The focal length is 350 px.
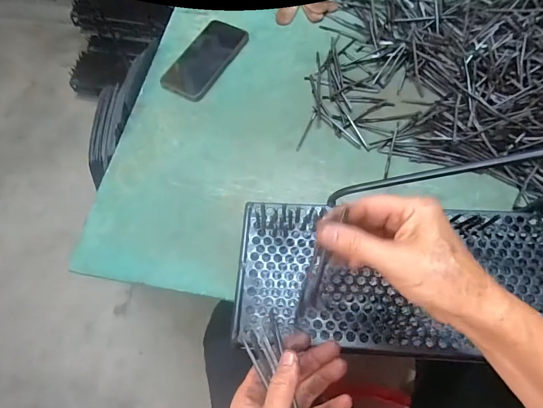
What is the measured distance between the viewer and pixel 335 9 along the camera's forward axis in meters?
0.631

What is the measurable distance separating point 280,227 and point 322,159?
0.569 feet

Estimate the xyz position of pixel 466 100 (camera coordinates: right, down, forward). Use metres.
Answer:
(0.285, -0.150, 0.514)

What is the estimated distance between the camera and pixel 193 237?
452 millimetres

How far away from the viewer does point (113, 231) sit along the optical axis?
458mm

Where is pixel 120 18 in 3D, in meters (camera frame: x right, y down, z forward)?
(-0.544, -0.666, 1.271)

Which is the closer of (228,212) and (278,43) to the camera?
(228,212)

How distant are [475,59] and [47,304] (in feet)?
3.847

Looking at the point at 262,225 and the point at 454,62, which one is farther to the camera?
the point at 454,62

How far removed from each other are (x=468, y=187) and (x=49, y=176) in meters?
1.362

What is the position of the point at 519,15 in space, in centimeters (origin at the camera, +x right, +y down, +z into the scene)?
(39.4, -29.9, 56.1)

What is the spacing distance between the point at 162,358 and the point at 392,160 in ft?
2.690

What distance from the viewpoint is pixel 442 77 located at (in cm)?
54.1

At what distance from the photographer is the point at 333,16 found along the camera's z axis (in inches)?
24.68

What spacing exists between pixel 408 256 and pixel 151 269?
1.025 ft

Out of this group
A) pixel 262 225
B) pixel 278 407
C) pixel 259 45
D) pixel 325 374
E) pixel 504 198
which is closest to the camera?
pixel 278 407

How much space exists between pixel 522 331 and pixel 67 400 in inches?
40.20

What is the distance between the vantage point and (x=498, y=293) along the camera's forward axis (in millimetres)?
229

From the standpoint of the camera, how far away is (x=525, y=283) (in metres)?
0.339

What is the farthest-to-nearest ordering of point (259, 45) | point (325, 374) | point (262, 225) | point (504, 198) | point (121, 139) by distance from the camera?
point (259, 45) > point (121, 139) > point (504, 198) > point (262, 225) > point (325, 374)

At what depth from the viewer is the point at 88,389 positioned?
0.878 meters

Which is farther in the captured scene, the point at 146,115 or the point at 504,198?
the point at 146,115

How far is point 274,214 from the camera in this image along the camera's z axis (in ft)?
1.219
